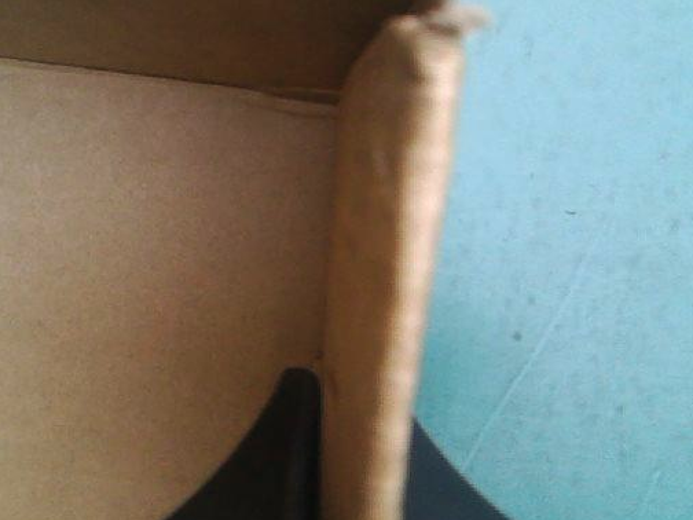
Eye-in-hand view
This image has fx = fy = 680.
Question: Find the depth of pixel (211,312). Answer in centimeters. Round it.
Answer: 15 cm

Question: What is the distance between the camera and pixel (102,143)? Answer in centimeters. Round it.
Answer: 14 cm

Question: Give the depth of pixel (616,348) relative to the camera. Answer in centimeters. Round it.
Answer: 15 cm

Question: Give me the range from the camera to pixel (607,500). Answer in centimeters. Round it.
Answer: 15 cm

Question: How far away from the viewer does pixel (631,321) sit? Answer in centimeters. Round it.
Answer: 15 cm

Question: i need the depth for pixel (635,310)
Answer in centimeters. Round it.
Answer: 15 cm

